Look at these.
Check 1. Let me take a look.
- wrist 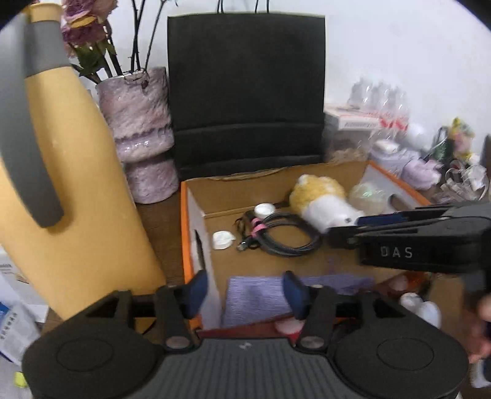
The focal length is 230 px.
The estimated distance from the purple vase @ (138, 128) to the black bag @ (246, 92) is 6.9 inches.
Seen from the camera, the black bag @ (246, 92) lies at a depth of 12.3 inches.
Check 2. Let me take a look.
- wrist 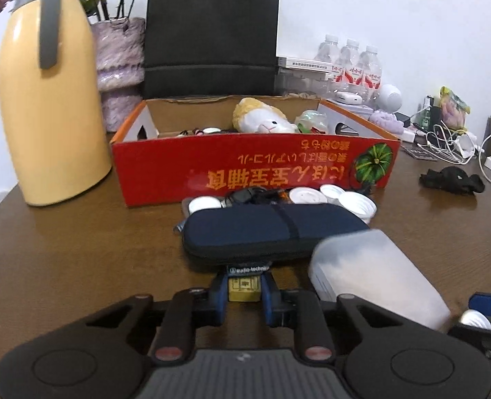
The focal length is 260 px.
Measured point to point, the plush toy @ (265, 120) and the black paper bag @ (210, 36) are 9.0 inches apart.
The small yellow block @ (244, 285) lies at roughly 6.1 inches from the camera.
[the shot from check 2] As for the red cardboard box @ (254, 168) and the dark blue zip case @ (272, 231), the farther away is the red cardboard box.
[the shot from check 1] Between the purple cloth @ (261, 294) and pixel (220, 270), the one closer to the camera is the purple cloth @ (261, 294).
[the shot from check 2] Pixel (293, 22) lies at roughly 19.4 inches from the camera.
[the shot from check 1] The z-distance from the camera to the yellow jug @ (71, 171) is 4.2 inches.
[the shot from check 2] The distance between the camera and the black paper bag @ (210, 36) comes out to 15.9 inches.
